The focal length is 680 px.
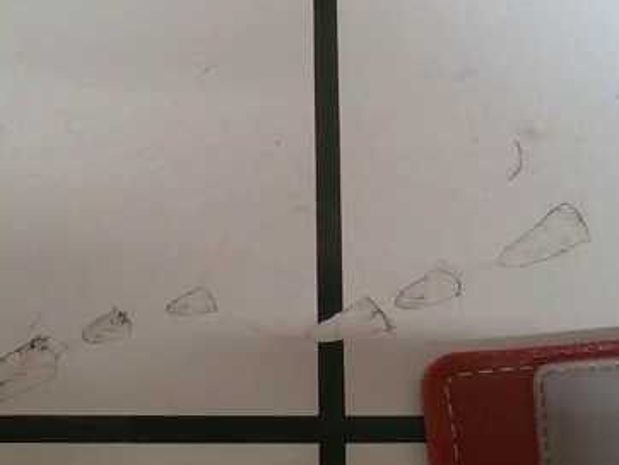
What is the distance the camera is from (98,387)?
0.312ft

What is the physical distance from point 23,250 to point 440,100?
7.0cm

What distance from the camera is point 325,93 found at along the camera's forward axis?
4.38 inches

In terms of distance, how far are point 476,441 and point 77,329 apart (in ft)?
0.200

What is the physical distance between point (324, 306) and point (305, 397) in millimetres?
14

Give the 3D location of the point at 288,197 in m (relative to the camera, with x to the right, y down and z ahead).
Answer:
(-0.003, -0.005, 0.106)

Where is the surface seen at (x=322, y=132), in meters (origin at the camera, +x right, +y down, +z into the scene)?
(0.002, -0.016, 0.110)

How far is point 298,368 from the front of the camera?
0.099m

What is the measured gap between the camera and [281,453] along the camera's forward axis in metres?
0.096

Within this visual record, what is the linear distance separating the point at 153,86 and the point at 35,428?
55mm

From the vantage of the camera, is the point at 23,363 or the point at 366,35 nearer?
the point at 23,363

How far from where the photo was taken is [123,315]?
0.098 m

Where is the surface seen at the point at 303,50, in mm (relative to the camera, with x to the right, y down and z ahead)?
(-1, -29, 113)

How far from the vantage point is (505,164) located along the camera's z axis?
0.367 feet

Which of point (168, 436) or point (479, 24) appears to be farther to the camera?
point (479, 24)

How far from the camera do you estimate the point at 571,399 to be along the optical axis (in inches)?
3.99

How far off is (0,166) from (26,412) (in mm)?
38

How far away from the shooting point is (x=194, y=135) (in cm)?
10.7

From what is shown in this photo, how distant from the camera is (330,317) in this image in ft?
0.335
